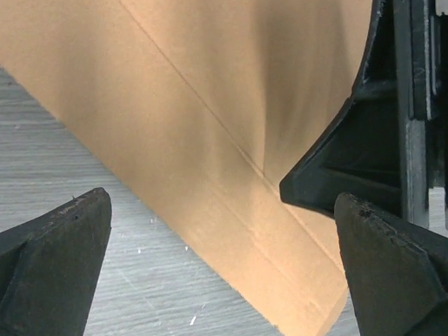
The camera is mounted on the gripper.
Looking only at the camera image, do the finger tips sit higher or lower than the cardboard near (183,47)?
lower
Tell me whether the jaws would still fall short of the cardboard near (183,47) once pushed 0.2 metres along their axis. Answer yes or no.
no
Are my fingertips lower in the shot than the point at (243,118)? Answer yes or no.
yes
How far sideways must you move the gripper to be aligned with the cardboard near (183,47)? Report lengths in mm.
left by 26 millimetres
